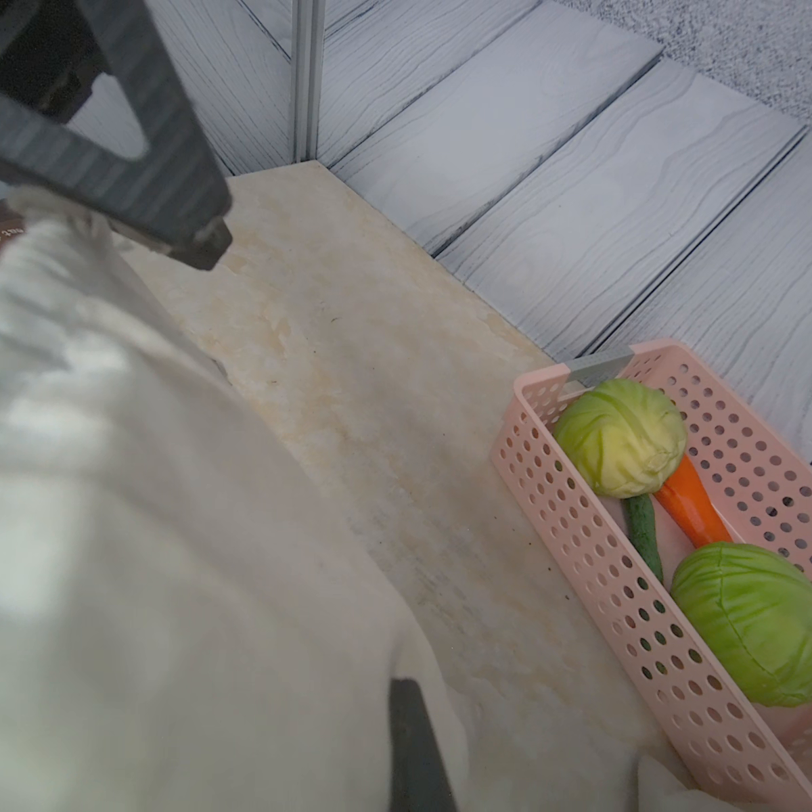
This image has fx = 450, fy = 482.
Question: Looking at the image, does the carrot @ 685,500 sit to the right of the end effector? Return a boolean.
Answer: true

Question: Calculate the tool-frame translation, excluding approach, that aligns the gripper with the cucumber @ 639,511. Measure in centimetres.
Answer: 21.0 cm right and 13.0 cm down

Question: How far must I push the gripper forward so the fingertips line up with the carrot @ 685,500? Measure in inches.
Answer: 10.2 in

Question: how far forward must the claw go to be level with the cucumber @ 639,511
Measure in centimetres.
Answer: 24.3 cm

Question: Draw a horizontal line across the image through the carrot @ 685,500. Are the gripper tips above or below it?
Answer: below

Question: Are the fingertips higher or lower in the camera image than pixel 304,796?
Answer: higher

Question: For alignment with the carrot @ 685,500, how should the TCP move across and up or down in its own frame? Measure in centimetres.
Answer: 25.7 cm right and 13.0 cm down

